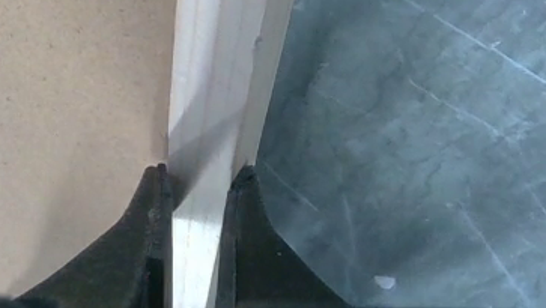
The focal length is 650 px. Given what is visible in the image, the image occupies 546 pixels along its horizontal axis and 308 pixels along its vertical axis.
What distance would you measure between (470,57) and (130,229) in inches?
4.42

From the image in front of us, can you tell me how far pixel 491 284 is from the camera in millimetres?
257

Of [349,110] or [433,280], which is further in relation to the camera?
[433,280]

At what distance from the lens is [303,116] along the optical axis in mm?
209

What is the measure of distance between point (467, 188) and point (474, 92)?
0.140 feet

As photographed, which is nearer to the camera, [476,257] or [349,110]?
[349,110]

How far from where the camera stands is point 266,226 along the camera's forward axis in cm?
10.7

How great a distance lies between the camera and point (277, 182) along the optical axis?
0.238m

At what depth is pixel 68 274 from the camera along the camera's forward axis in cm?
8.5

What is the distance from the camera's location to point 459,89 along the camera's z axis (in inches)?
7.34

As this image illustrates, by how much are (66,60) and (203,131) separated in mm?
68

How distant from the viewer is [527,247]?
234mm

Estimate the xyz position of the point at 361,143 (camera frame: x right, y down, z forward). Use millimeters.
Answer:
(28, -4, 213)

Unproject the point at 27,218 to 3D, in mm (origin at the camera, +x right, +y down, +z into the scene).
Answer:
(-96, 25, 251)

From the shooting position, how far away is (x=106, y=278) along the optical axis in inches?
3.26

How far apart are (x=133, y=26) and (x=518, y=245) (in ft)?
0.502

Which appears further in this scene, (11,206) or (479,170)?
(11,206)

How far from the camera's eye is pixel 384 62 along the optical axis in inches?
7.26

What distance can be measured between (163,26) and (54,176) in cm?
8.8

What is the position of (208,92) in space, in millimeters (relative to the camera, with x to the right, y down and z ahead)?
(-13, -13, 130)

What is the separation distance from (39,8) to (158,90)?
3.9 centimetres
